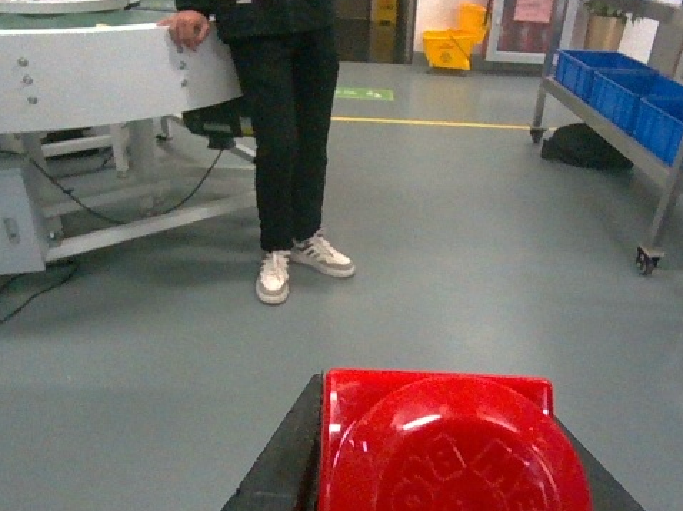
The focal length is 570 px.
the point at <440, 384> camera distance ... 7.1 cm
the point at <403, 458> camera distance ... 6.4 cm
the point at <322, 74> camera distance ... 174.8 cm
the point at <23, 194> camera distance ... 159.2 cm
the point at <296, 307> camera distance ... 186.6 cm
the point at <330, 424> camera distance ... 7.8 cm
